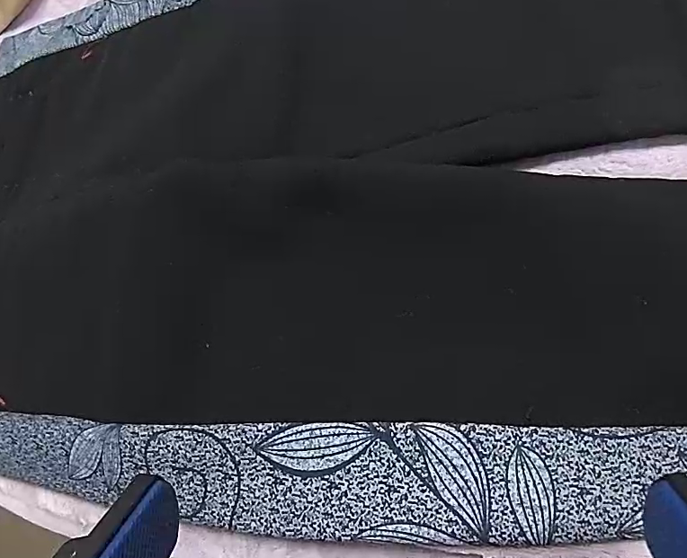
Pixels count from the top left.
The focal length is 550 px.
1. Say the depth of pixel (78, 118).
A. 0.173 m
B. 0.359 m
B. 0.359 m
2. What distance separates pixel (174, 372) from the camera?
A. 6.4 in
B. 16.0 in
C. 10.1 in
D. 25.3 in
C. 10.1 in
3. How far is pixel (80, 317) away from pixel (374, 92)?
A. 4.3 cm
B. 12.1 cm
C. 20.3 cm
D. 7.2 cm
C. 20.3 cm
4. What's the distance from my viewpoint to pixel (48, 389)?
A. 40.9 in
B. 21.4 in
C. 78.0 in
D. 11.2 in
D. 11.2 in
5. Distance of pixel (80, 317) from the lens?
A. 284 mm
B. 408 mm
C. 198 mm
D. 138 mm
A. 284 mm
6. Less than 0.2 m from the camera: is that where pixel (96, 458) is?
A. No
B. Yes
A. No
